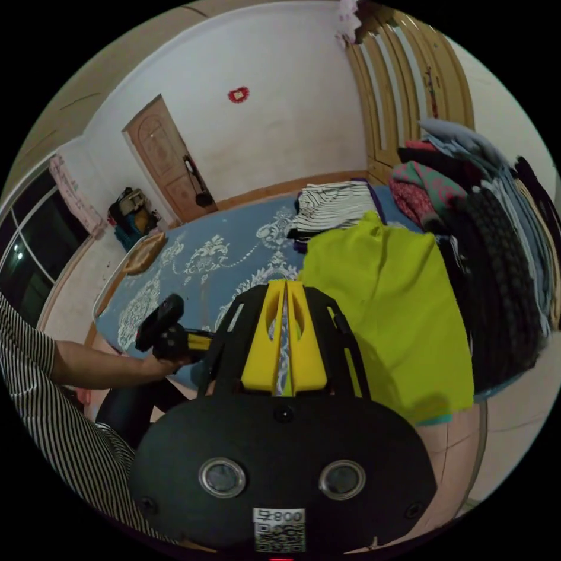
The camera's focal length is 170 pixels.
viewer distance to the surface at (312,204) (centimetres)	77.8
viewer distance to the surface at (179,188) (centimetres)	292.3
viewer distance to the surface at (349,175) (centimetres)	256.6
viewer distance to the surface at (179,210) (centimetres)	333.1
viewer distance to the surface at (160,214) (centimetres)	327.4
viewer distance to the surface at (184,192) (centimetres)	299.9
